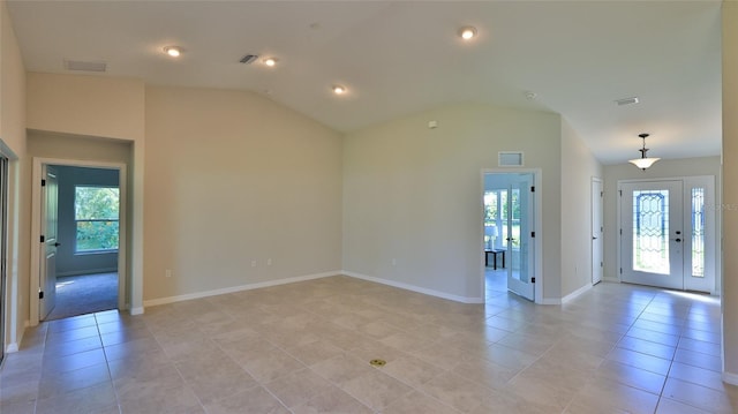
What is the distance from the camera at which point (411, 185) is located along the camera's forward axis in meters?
6.48

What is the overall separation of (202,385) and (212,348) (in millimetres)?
814

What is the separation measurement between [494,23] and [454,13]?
41 cm

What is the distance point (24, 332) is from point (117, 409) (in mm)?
2716

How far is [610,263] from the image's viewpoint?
7379 millimetres

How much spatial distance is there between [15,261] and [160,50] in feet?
8.97

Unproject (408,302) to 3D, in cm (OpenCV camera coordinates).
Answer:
(63, 152, 560)

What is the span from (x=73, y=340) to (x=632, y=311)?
7.27 m

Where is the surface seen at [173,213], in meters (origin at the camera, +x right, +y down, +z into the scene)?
(-3.08, 0.11, 5.57)

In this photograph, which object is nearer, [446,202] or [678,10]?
[678,10]

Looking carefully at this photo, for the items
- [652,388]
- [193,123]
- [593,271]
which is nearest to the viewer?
[652,388]

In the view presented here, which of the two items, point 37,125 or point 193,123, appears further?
point 193,123

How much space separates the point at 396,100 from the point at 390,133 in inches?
39.1

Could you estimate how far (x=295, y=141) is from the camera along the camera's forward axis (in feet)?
23.0

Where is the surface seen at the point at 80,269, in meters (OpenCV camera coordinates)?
(-6.47, 1.40, 7.91)

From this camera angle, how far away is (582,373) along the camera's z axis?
10.5 ft

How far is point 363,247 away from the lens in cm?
736

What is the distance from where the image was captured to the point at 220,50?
4344 mm

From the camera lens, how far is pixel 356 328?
14.5 ft

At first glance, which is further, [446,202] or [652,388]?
[446,202]

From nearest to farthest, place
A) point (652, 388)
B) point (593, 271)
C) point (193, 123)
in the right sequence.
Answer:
point (652, 388) → point (193, 123) → point (593, 271)

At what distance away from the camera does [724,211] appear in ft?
10.1

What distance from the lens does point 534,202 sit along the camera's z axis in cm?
557
